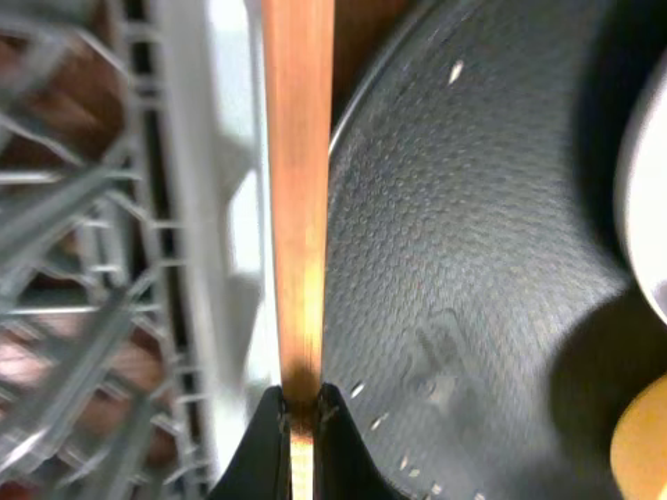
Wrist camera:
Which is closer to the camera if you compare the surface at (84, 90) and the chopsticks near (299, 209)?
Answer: The chopsticks near (299, 209) is nearer.
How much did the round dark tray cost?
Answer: Can't tell from the photo
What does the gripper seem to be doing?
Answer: Holding or moving a stick
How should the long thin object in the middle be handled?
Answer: Keep a steady, gentle grip on it and move it slowly so it doesn't knock into the things around it.
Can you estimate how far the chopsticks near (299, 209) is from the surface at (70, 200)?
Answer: The distance is about 10.4 cm.
